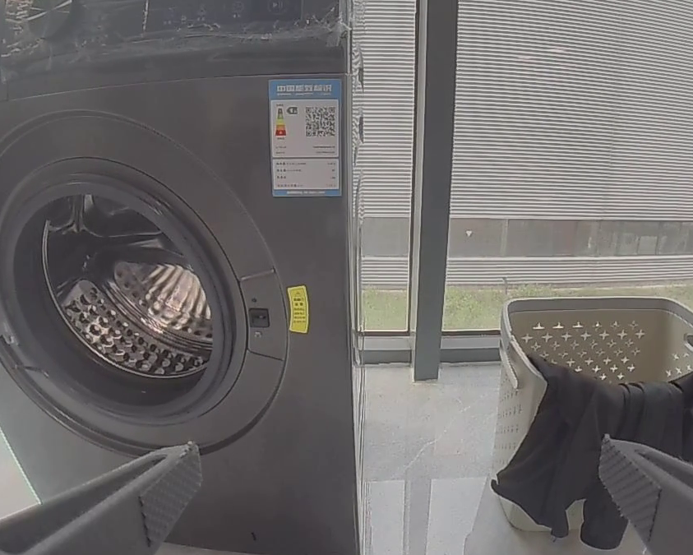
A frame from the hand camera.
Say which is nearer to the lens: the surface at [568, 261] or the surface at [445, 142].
The surface at [445, 142]
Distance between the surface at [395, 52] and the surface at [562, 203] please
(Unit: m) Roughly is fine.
Approximately 0.60 meters
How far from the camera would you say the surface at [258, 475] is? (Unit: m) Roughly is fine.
Approximately 0.57 meters
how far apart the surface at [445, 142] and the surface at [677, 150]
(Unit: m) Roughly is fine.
Approximately 0.73 meters
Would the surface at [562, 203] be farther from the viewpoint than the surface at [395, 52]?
Yes
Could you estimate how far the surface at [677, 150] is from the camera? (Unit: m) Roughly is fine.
Approximately 0.96 meters
